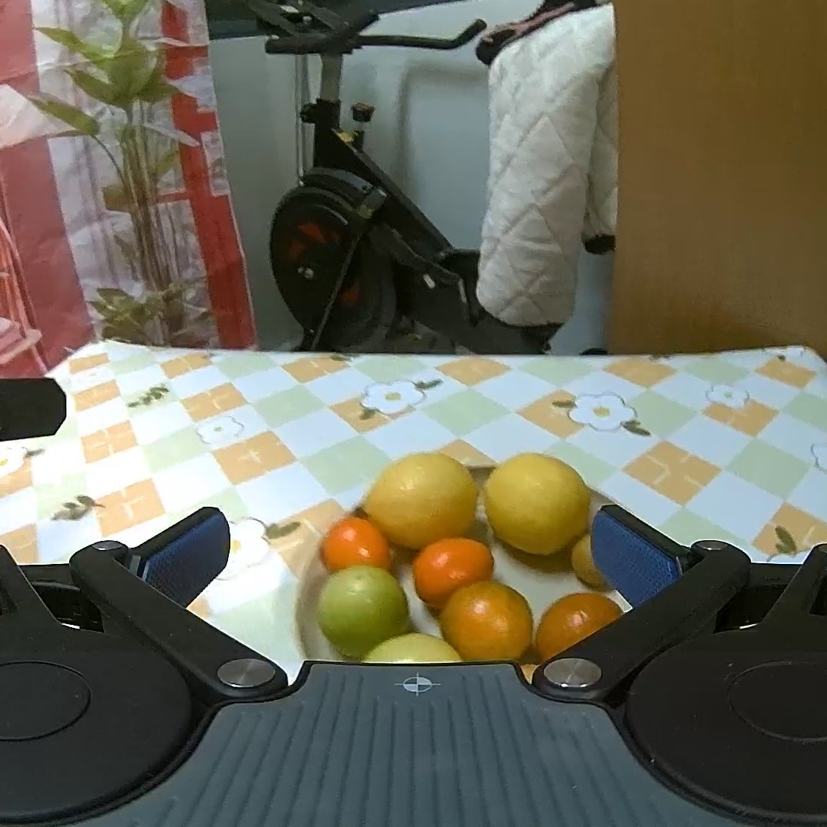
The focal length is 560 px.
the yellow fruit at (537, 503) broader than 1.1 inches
Yes

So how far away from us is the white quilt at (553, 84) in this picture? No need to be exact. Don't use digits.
Twenty-seven inches

